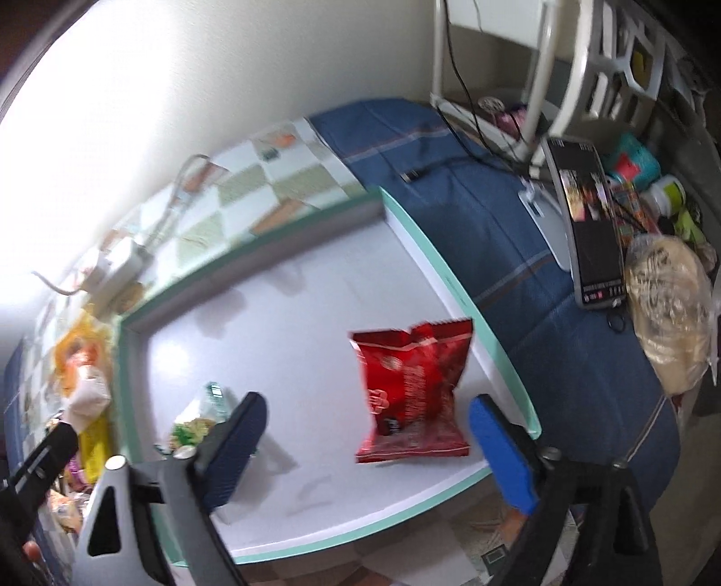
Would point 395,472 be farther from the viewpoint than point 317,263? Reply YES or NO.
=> NO
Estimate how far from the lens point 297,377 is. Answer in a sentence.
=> The camera is 19.1 centimeters from point 297,377.
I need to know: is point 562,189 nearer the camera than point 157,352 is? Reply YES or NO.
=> YES
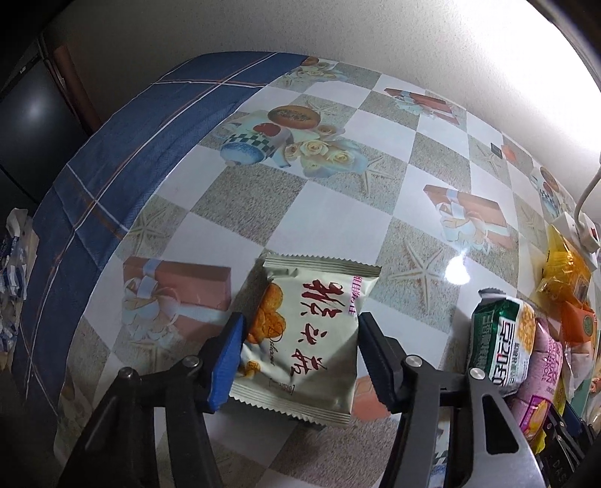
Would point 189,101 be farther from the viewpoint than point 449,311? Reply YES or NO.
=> YES
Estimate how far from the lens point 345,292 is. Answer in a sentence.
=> The camera is 11.3 centimeters from point 345,292.
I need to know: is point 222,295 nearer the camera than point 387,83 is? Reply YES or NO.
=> YES
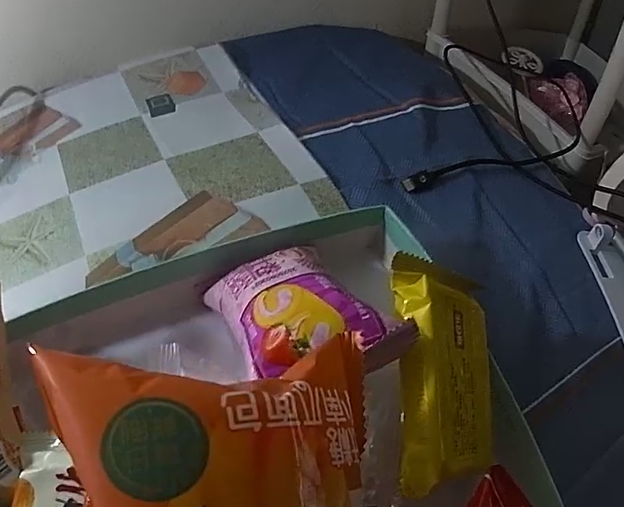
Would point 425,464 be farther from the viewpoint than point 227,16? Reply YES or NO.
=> NO
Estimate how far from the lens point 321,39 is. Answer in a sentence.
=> The camera is 42.6 centimeters from point 321,39.
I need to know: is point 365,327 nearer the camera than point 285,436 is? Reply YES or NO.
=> NO
